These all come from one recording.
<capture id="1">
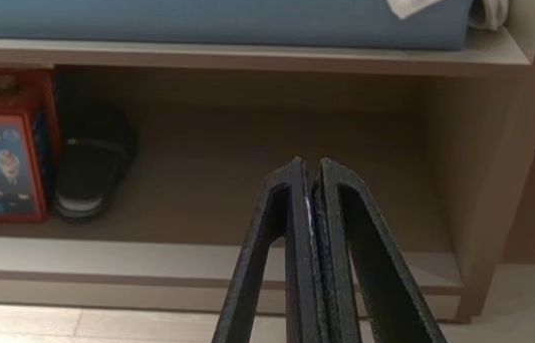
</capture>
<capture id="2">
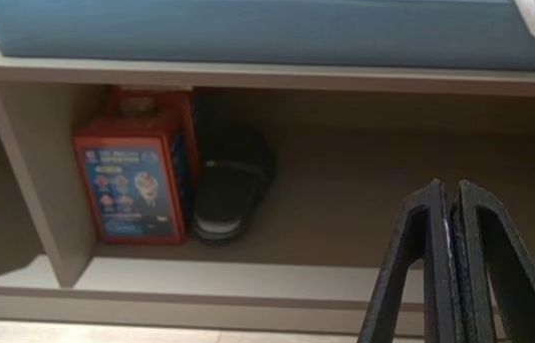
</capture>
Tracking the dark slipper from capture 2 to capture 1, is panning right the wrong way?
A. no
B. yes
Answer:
B
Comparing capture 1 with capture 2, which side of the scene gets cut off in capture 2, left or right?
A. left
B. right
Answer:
B
